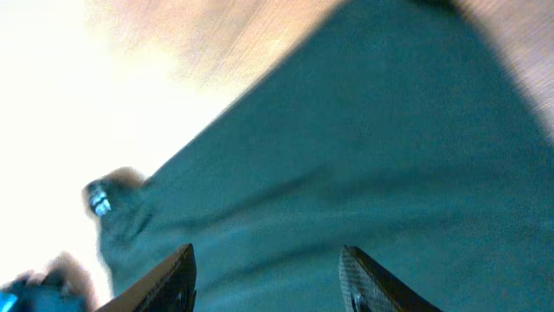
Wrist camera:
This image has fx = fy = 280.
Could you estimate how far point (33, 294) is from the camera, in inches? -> 21.4 in
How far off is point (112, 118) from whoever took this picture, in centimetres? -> 41.1 cm
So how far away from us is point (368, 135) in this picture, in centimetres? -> 21.7 cm
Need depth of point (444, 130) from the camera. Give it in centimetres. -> 18.9 cm
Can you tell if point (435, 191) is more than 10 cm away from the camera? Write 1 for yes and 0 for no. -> 1
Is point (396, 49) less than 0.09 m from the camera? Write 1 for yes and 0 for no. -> 0
